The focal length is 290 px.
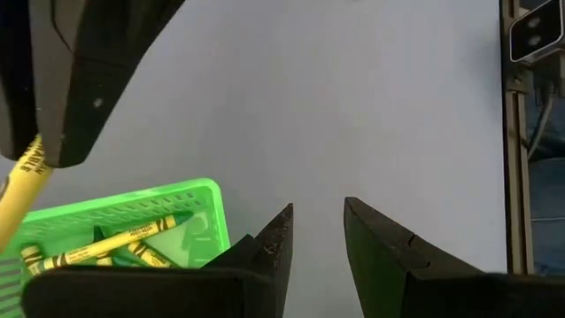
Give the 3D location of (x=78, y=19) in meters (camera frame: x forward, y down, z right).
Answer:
(0.067, -0.033, -0.048)

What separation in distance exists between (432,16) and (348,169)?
0.592 ft

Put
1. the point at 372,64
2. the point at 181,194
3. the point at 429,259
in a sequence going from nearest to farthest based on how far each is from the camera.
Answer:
the point at 429,259 < the point at 181,194 < the point at 372,64

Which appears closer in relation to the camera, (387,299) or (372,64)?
(387,299)

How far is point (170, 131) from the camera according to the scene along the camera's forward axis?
0.23 meters

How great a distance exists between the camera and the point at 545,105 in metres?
0.24

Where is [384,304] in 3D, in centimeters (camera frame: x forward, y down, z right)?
(7.0, 3.6, 2.5)

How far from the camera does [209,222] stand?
21.1 cm

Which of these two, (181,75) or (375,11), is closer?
(181,75)

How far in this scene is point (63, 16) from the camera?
0.07 metres

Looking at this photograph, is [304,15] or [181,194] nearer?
[181,194]

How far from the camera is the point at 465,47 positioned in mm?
277

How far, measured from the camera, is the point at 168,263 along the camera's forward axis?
20.0 cm

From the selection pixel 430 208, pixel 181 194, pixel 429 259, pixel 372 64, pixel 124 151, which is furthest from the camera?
pixel 372 64

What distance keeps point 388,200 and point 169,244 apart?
0.569 ft

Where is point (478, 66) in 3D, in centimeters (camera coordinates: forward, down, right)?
(27.4, -8.9, 19.0)

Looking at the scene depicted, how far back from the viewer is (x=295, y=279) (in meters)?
0.21

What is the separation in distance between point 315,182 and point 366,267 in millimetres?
151

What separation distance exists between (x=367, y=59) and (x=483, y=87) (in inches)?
4.57

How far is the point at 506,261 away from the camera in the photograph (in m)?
0.24

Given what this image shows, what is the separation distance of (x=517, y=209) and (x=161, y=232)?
29.8 centimetres

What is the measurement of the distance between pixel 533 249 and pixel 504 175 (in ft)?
0.22

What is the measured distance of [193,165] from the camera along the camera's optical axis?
0.22 metres
